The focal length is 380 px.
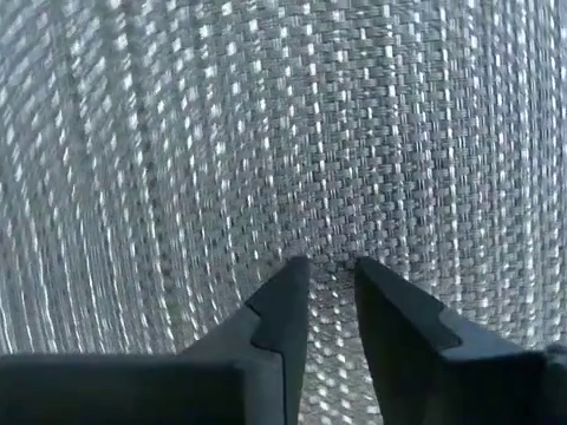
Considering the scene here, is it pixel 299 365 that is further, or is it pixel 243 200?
pixel 243 200

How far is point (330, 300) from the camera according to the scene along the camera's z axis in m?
0.120

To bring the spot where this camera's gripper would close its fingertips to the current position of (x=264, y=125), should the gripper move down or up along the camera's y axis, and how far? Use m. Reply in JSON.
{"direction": "up", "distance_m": 0.045}

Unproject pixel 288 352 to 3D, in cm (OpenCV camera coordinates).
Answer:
(0.1, 2.4, 6.7)

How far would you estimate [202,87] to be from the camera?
11.8cm

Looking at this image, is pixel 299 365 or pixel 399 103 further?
pixel 399 103

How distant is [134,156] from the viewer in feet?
0.397

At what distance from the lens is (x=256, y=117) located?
0.117 m

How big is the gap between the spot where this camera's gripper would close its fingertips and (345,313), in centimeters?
1.8

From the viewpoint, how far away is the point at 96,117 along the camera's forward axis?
0.121 meters

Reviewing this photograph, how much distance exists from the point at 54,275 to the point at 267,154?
79mm

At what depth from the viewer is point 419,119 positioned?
113mm

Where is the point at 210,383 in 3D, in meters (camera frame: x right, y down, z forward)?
(-0.006, 0.015, 0.034)

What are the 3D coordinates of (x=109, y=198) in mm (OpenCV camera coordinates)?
(-54, -4, 123)

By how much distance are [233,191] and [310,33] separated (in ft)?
0.173

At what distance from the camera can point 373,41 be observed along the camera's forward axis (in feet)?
0.370

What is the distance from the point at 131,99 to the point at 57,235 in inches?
1.94

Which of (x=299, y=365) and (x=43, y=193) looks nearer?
(x=299, y=365)

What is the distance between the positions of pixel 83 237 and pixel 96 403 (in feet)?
0.332

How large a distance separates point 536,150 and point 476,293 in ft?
0.156

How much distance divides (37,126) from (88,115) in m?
0.017

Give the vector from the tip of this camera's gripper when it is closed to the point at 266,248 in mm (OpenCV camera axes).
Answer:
(-23, -8, 12)

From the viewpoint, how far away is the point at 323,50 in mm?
114

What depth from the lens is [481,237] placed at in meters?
0.115

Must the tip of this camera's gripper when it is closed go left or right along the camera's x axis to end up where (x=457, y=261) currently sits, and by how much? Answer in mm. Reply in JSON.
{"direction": "right", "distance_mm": 37}
